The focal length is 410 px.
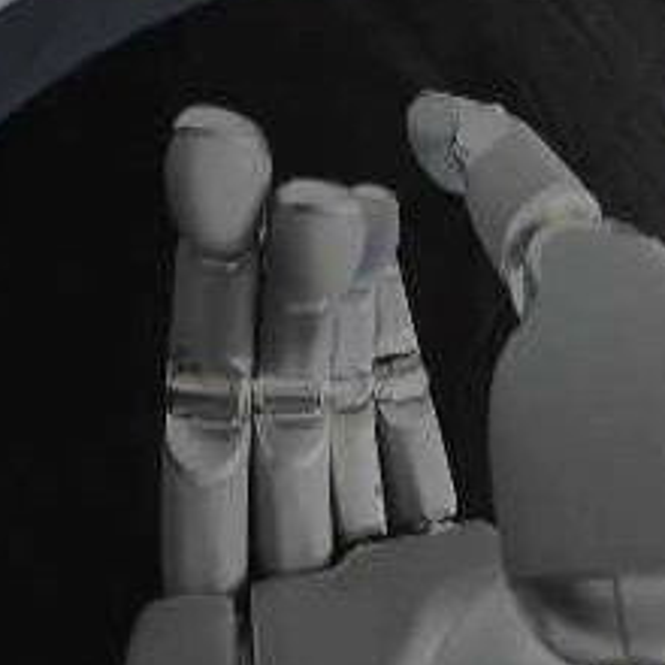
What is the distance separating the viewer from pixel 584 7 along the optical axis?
3.861 feet

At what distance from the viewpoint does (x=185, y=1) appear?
0.698 ft

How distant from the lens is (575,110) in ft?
3.372

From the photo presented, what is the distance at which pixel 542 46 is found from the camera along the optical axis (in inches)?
40.29

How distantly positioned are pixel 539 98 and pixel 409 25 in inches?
16.94

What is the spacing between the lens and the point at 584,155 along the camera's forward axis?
1.001 meters

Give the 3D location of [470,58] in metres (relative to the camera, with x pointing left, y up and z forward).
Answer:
(-0.327, 0.567, 0.905)

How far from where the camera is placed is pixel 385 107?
802mm

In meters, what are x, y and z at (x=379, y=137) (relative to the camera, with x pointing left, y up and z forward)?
(-0.085, 0.316, 0.786)

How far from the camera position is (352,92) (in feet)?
2.553

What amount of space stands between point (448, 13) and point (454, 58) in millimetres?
126

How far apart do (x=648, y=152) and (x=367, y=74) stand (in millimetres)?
1196

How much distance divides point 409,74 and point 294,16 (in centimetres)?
27.6

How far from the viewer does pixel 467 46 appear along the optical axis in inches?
35.77

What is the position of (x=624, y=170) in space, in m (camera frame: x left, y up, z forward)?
(-0.957, 0.438, 1.071)

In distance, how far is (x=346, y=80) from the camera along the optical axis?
778 millimetres
